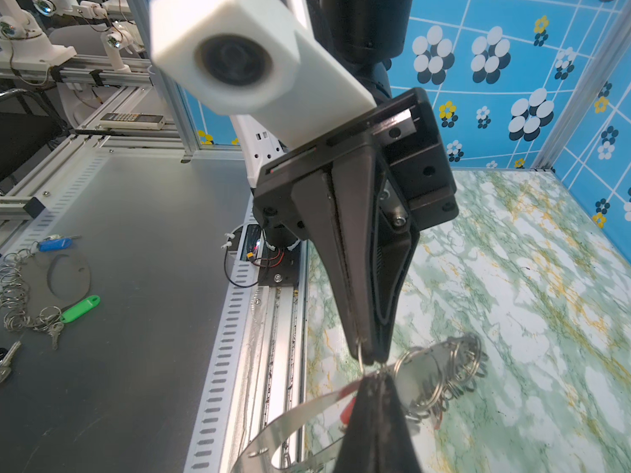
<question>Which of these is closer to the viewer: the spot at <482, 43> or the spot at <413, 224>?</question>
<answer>Going with the spot at <413, 224>.</answer>
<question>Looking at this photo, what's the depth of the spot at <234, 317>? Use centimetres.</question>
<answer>49.9 centimeters or so.</answer>
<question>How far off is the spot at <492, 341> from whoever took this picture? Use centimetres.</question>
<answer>It's roughly 43.6 centimeters from the lens.</answer>
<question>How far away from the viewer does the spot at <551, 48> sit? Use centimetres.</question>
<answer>The spot at <551, 48> sits about 57.3 centimeters away.</answer>
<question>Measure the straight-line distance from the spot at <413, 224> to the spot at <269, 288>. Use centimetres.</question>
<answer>~40.4 centimeters</answer>
